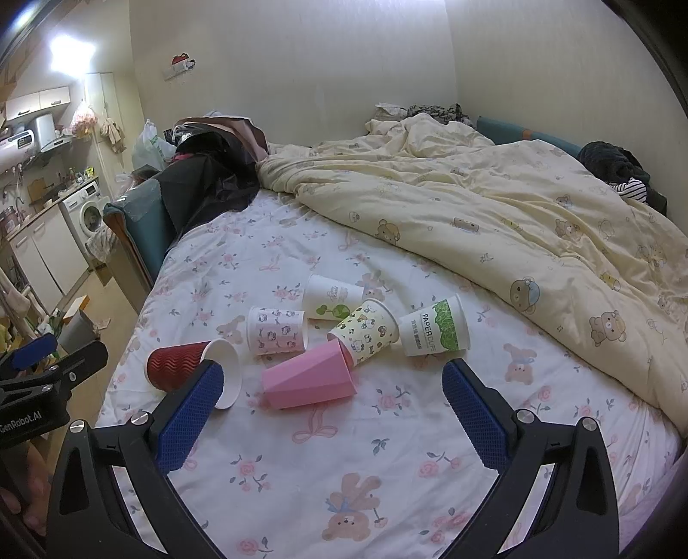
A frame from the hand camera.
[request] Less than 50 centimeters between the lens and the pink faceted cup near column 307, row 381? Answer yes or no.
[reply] yes
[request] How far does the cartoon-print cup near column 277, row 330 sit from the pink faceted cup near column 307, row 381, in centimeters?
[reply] ~8.4 centimeters
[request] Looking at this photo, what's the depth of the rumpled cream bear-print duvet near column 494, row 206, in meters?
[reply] ~0.490 meters
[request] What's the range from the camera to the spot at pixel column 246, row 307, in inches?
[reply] ~17.3 inches
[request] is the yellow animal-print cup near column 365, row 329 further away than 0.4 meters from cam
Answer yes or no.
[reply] no
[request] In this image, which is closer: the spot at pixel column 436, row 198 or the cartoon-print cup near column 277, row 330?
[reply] the cartoon-print cup near column 277, row 330
